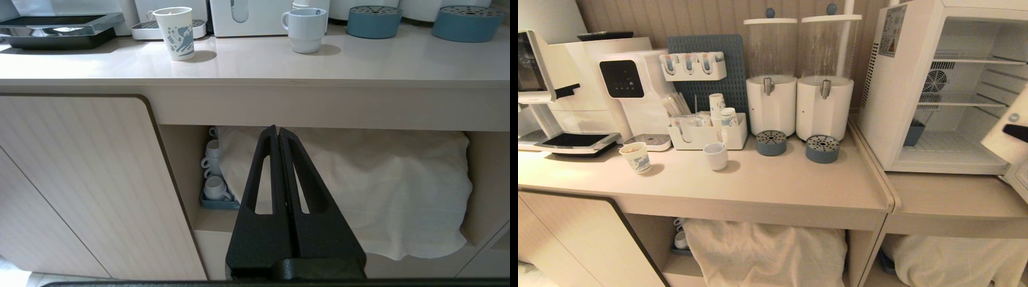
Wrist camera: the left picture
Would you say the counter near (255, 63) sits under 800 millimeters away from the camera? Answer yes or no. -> yes
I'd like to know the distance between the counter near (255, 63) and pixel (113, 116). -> roughly 308 millimeters
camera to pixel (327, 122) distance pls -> roughly 507 millimeters
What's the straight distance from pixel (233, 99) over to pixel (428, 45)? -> roughly 440 millimeters
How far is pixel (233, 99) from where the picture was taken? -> roughly 492 millimeters
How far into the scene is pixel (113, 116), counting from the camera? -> roughly 531 millimeters
